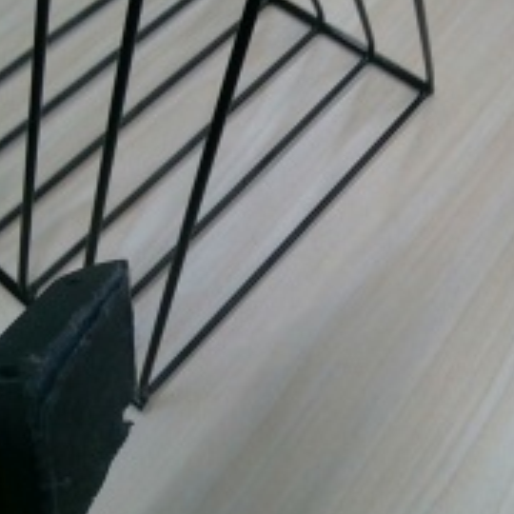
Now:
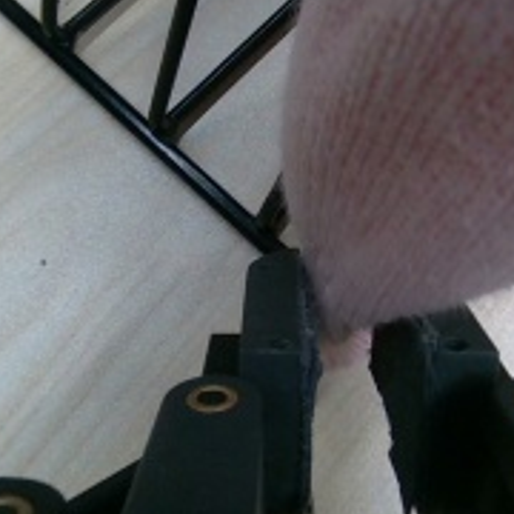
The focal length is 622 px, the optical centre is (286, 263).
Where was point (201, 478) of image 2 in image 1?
on the gripper
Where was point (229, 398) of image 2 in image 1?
on the gripper
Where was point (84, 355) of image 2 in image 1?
out of view
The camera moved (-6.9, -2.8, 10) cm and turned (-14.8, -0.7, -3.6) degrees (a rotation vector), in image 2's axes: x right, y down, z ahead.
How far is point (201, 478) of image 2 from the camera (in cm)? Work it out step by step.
Match in image 1: it moves with the camera, so can't triangulate
Depth ≈ 5.8 cm
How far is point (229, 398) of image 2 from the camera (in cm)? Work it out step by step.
Match in image 1: it moves with the camera, so can't triangulate
Depth ≈ 7.0 cm
